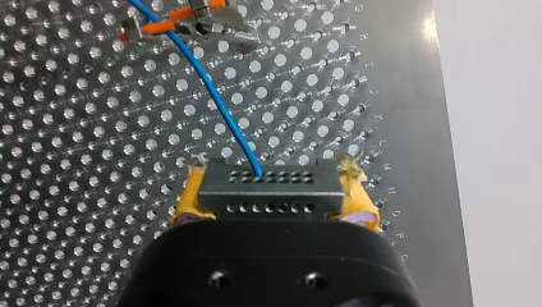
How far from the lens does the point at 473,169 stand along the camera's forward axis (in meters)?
0.353

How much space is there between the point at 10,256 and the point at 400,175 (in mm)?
393

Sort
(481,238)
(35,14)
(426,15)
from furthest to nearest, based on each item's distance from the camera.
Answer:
(481,238) → (35,14) → (426,15)

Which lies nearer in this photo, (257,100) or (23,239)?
(257,100)

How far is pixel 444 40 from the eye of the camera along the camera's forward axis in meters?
0.326

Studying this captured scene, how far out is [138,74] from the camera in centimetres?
33.5

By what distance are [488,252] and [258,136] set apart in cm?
24.9

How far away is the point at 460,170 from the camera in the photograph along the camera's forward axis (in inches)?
13.85

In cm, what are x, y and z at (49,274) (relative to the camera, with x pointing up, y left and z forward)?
(-11.3, 23.0, 39.7)

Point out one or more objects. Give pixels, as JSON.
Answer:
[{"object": "clip", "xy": [214, 26]}, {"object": "cable", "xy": [225, 111]}, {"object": "connector", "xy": [269, 198]}]

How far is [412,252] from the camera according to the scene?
1.163 ft

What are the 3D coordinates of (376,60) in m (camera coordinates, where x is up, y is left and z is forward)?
(0.084, -0.085, 0.315)

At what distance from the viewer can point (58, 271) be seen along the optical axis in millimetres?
394

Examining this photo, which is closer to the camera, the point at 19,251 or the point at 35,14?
the point at 35,14

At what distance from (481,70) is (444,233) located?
145mm

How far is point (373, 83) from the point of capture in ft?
1.048

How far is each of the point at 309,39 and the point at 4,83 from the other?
27.7 centimetres

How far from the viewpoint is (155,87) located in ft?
1.102
